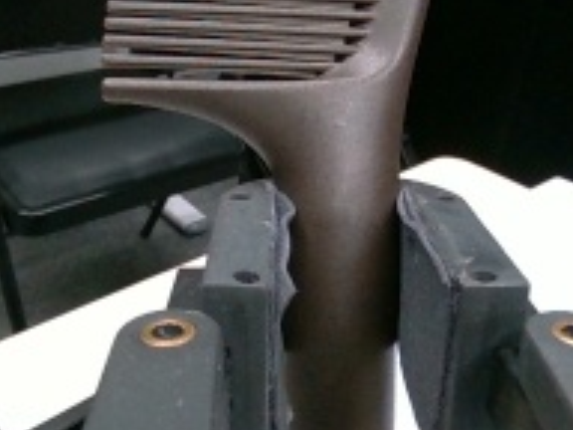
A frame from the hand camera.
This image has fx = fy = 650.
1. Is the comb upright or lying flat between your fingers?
It is upright, with its handle between my fingers.
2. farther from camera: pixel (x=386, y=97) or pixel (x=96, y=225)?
pixel (x=96, y=225)
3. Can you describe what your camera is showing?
A dark brown comb stands between my two dark gripper fingers, with a white surface and a black chair behind it.
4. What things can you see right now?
I can see a brown comb, my gripper fingers, a white surface and a black chair.
